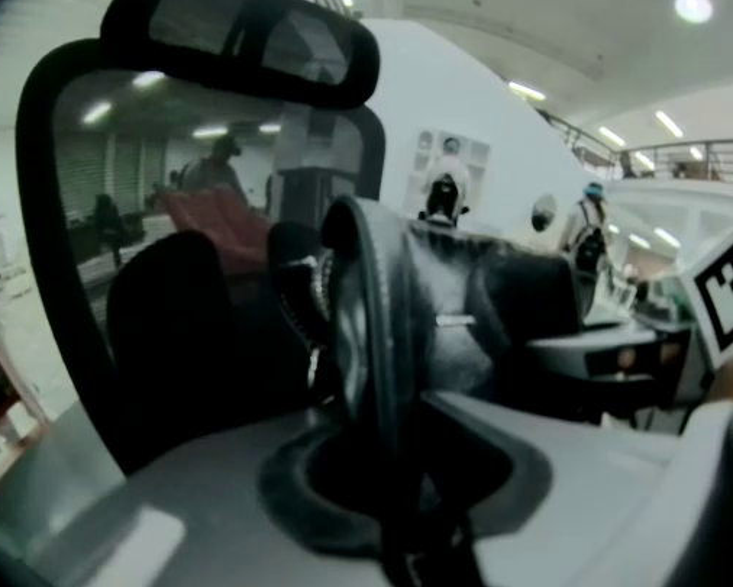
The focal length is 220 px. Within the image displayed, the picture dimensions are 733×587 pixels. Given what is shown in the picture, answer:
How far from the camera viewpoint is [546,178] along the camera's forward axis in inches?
80.74

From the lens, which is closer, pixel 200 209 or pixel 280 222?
pixel 200 209

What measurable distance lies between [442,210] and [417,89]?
5.632 ft

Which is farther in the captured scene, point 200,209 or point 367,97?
point 367,97

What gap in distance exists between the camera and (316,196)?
0.296 meters

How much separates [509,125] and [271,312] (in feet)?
10.538

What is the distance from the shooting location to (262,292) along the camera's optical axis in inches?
10.26

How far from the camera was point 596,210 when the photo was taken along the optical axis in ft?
3.643

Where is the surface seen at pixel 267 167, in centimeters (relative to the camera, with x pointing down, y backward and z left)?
(-15.8, -24.8, 13.0)

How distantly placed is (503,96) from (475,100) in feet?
1.325

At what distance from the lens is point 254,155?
23.4 cm

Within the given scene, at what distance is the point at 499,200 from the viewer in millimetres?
2253

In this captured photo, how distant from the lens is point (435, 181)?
5.478 feet

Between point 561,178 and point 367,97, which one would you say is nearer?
point 367,97

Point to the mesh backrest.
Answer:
(64, 205)

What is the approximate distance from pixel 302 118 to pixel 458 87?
295.3 cm

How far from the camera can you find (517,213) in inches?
89.67

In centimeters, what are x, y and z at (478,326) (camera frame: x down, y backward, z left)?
(2.2, -12.8, -7.2)
